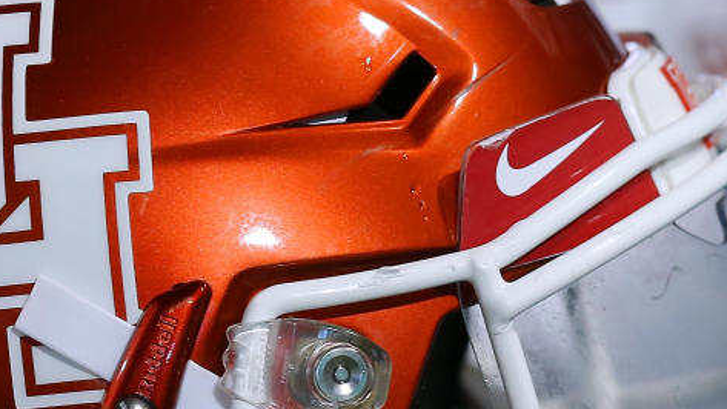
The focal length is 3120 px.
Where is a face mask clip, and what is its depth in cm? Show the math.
Pixel: (306, 368)
Opposite edges: (226, 357), (388, 382)
Apparent size = sqrt((388 - 226)^2 + (382 - 357)^2) = 164 px
True size: about 4.0 cm
Depth = focal length * true size / apparent size = 3120 * 4.0 / 164 = 76.1 cm
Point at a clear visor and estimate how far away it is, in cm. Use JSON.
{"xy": [675, 372], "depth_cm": 80.6}
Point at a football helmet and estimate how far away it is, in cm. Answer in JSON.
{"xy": [214, 374], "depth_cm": 77.2}
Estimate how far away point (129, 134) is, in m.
0.770
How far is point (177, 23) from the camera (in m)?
0.779
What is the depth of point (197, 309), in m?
0.770
